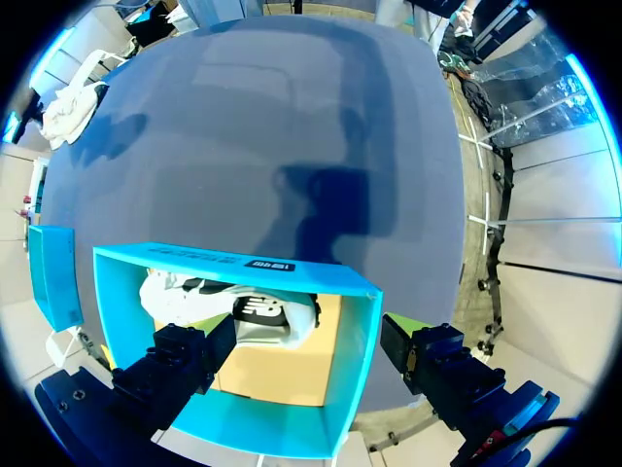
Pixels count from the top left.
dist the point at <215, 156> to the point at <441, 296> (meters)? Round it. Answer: Straight line: 0.48 m.
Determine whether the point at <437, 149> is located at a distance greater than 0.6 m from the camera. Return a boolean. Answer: False
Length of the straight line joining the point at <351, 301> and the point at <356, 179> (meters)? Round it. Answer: My estimate is 0.18 m.
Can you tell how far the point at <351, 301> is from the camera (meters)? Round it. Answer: Roughly 0.26 m from the viewpoint.
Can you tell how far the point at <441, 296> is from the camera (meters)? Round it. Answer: Somewhere near 0.32 m.
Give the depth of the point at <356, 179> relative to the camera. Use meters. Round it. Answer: The camera is 0.31 m from the point at <356, 179>.
